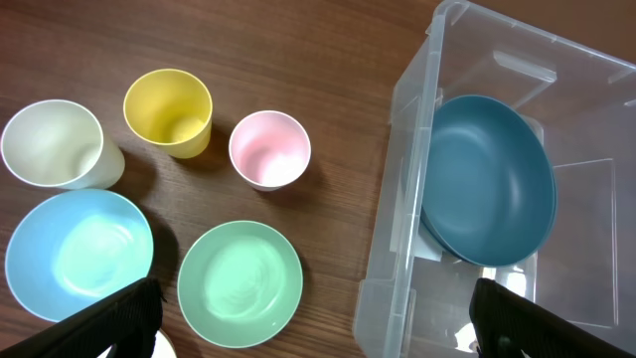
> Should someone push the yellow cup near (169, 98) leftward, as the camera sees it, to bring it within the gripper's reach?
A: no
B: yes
A
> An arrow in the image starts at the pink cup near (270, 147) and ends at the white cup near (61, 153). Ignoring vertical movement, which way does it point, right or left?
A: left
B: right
A
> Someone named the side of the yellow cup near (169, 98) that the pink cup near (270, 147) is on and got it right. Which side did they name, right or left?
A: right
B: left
A
